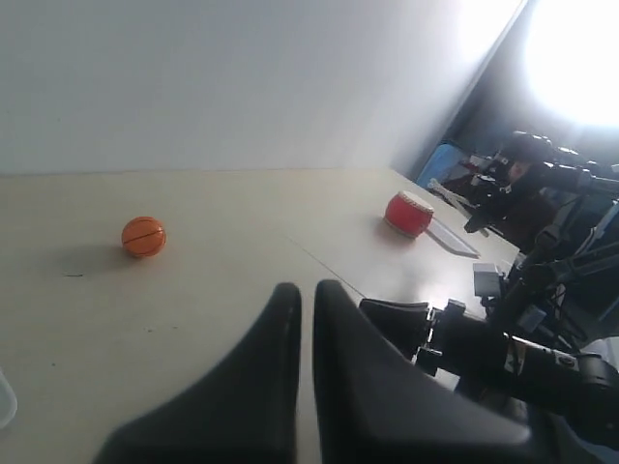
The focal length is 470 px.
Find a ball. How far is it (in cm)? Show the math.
Pixel: (142, 232)
Opposite edges: (122, 236), (165, 236)
Size in the image = 165 − 122 = 43 px
Actual size ≈ 6.0 cm
Depth = focal length × actual size / size in the image = 470 × 6.0 / 43 = 65.6 cm
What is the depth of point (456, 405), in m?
0.06
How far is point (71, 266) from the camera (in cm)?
61.7
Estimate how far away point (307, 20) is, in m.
1.04
